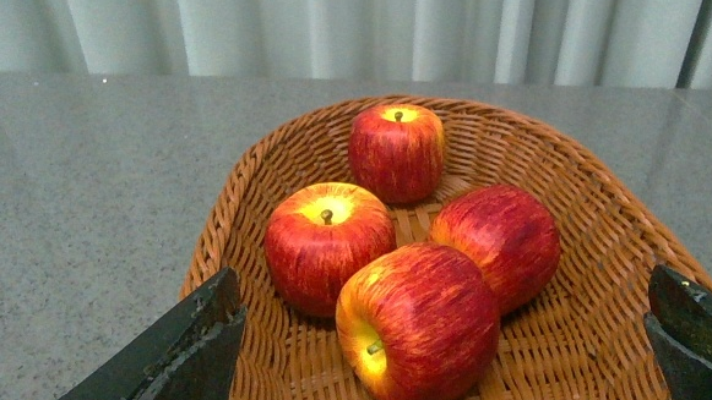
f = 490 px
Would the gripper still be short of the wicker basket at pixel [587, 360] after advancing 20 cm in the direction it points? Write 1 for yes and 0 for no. 0
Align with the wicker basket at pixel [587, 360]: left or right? right
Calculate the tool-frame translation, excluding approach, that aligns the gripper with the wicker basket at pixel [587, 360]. 9.1 cm right; 13.9 cm down
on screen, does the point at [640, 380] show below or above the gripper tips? below
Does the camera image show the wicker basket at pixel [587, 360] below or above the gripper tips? below
